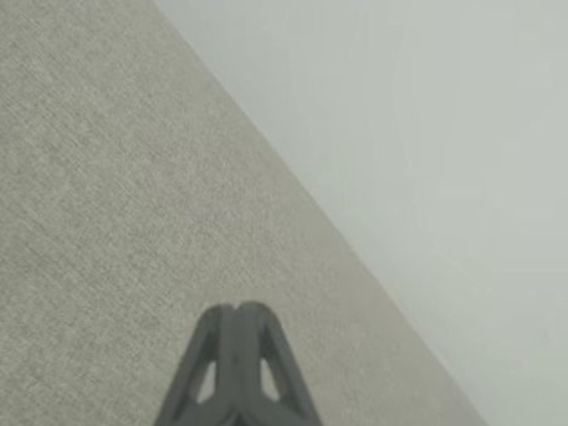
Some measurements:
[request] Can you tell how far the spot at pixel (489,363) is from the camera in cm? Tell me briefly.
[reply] Roughly 80.7 cm from the viewpoint.
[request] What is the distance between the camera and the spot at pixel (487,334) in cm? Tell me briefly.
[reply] It's about 78.2 cm away.
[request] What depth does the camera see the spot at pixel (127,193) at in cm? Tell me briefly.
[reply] Its depth is about 26.6 cm.
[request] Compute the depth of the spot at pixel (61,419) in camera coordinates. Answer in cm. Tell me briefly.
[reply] Around 18.4 cm.
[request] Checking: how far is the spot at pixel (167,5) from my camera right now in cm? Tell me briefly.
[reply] The camera is 60.3 cm from the spot at pixel (167,5).
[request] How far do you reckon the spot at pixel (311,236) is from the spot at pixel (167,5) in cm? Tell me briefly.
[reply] About 30.9 cm.
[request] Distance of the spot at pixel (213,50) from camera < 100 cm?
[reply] yes
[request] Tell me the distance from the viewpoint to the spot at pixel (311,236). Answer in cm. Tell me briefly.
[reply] It's roughly 42.1 cm from the lens.
